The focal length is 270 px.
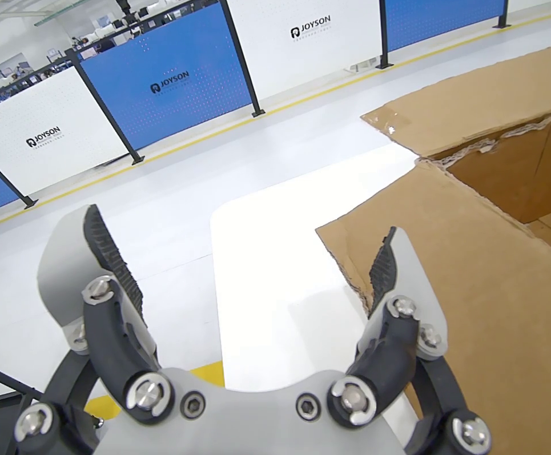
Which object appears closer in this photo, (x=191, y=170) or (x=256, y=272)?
(x=256, y=272)

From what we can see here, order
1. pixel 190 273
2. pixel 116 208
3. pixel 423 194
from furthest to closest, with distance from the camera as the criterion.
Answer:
pixel 116 208 → pixel 190 273 → pixel 423 194

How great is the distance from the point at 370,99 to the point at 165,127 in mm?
1938

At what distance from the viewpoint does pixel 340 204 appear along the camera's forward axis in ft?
1.57

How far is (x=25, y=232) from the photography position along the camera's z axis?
7.173 ft

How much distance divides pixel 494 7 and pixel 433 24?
0.71 meters

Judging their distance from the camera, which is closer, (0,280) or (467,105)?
(467,105)

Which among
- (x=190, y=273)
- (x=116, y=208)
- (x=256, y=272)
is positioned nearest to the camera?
(x=256, y=272)

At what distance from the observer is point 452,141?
272 millimetres

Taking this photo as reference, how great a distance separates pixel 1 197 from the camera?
8.218ft

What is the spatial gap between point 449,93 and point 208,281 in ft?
4.14

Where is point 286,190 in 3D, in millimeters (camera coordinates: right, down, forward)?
(22, -72, 546)

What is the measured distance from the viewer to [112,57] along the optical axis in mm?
2149

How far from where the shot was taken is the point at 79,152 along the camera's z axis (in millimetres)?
2494

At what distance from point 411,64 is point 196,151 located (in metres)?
2.28

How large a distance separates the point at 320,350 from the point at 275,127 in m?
2.34

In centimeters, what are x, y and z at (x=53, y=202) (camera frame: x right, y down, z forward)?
(-224.3, -24.8, 249.6)

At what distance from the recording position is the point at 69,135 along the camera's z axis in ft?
7.81

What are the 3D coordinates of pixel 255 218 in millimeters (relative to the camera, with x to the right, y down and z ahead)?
(-37, -17, 510)

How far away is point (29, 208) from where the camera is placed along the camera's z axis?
253.5 cm

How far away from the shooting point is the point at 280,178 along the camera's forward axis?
1.82 m

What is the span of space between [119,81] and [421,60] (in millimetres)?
2915

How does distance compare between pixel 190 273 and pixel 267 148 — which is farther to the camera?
pixel 267 148
